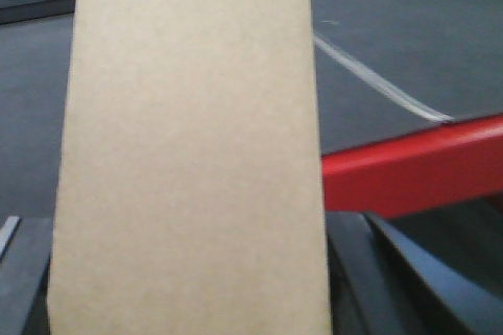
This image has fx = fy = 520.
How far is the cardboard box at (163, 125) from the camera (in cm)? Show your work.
True size ≈ 4.4 cm
Opposite edges: (64, 125), (318, 125)
Size in pixels = 318 − 64 = 254 px
Distance = focal length × true size ÷ size in pixels = 520 × 4.4 ÷ 254 = 9.0 cm
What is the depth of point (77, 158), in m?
0.09
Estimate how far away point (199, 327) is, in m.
0.08
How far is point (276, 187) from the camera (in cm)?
8.5
